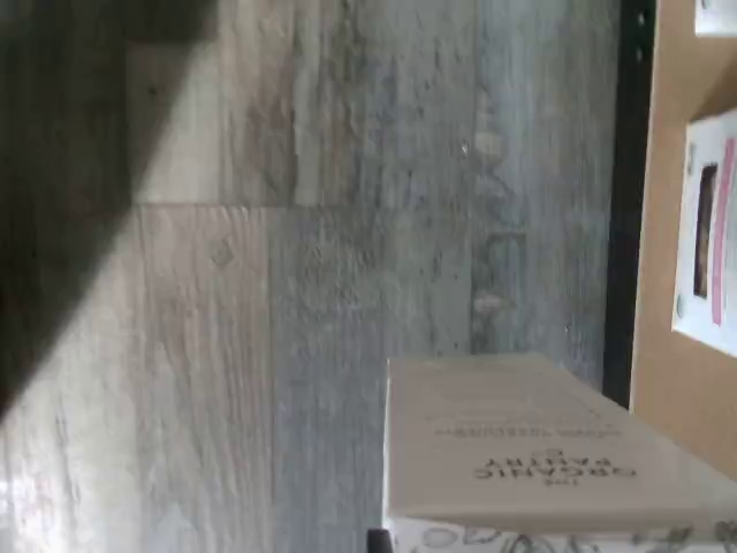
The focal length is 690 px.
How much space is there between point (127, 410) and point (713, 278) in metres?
0.39

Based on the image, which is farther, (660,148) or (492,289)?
(492,289)

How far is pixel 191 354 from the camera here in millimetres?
495

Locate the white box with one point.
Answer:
[518, 449]

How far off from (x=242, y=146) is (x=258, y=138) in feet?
0.04

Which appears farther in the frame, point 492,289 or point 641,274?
point 492,289

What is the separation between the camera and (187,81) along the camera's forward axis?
1.556 ft

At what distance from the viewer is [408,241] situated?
485 millimetres

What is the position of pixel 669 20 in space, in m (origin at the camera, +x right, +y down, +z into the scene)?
(0.167, -0.154, 0.400)

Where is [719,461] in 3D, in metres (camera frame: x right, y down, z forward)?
(0.202, 0.102, 0.414)

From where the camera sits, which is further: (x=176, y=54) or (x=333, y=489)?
(x=333, y=489)

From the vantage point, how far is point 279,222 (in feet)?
1.59

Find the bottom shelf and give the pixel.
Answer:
[662, 346]

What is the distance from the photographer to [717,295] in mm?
356

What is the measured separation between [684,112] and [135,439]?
422mm

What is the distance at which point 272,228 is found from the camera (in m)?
0.48

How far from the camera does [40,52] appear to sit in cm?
47.4

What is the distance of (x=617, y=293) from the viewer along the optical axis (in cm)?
48.8

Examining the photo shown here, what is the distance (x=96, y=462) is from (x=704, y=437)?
1.352ft
